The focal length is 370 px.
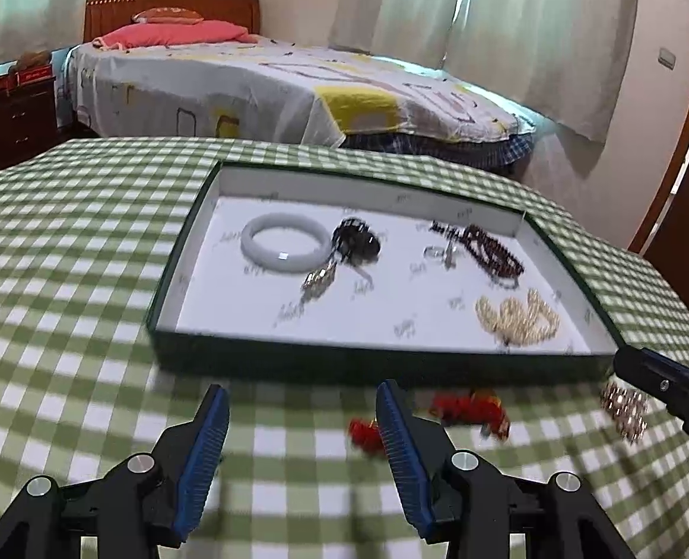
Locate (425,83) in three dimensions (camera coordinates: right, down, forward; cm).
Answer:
(33.0, -76.3, 125.0)

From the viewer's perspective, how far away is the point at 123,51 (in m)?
1.22

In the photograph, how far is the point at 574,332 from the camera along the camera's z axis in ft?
0.90

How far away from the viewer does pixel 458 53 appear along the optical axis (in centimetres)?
154.1

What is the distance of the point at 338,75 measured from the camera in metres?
0.76

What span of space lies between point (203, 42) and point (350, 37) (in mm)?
855

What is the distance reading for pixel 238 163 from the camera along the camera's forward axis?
30.9 centimetres

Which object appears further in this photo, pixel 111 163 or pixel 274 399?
pixel 111 163

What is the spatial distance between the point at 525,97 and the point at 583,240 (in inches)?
50.97

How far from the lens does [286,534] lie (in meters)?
0.12

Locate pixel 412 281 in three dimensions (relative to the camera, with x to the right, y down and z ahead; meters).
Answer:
(0.052, 0.001, 0.275)

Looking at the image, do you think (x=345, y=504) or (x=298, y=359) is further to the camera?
(x=298, y=359)

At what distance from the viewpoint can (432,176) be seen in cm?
53.6

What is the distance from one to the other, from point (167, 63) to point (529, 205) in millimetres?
925

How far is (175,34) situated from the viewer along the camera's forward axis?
1503mm

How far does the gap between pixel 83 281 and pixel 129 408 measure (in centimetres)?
11.2

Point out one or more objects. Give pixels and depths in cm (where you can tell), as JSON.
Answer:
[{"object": "white bangle", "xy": [285, 242]}, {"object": "dark red bead string", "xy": [491, 254]}, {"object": "dark bead bracelet", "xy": [358, 243]}, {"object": "metal clasp", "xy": [320, 280], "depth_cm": 25.1}, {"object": "ring", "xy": [441, 254]}, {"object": "green-walled white tray", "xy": [180, 315], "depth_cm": 19.9}]

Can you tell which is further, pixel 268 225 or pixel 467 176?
pixel 467 176
